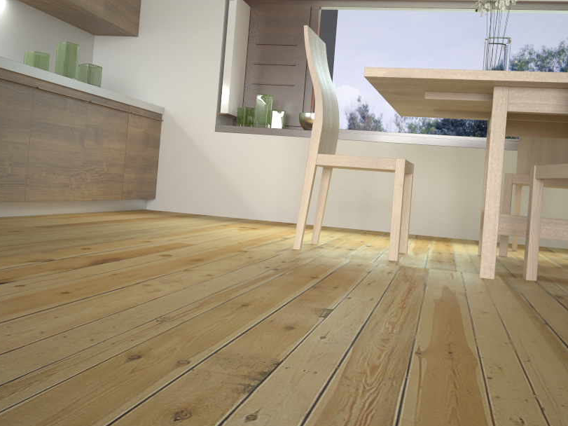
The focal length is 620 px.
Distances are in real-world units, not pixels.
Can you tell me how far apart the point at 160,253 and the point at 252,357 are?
1307 millimetres

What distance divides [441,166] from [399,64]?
98 centimetres

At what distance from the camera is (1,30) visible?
3.94 meters

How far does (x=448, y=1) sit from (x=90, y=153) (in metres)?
2.87

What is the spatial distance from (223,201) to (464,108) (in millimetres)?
2251

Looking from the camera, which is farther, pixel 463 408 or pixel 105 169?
pixel 105 169

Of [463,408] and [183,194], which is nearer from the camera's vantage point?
[463,408]

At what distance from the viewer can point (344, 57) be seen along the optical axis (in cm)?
489

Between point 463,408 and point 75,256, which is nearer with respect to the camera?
point 463,408

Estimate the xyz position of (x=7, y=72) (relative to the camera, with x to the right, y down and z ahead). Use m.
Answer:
(-1.38, -0.70, 3.12)

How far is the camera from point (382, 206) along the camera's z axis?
14.5ft

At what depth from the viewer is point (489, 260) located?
2.30 m

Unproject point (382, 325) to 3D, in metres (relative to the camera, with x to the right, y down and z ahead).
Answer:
(0.22, 0.25, 1.39)

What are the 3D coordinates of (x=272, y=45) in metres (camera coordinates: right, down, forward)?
(-0.10, -1.36, 4.97)

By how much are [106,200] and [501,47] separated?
279 centimetres

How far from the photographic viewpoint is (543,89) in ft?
7.33

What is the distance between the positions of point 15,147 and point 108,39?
1980mm

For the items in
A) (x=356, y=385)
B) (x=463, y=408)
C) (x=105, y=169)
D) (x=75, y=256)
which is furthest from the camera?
(x=105, y=169)

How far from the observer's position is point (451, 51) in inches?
184

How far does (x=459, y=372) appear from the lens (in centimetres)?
107

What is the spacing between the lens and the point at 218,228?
12.0ft

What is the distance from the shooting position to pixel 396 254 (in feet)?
8.71

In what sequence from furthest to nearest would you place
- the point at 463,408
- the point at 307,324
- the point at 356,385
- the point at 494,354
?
the point at 307,324 → the point at 494,354 → the point at 356,385 → the point at 463,408
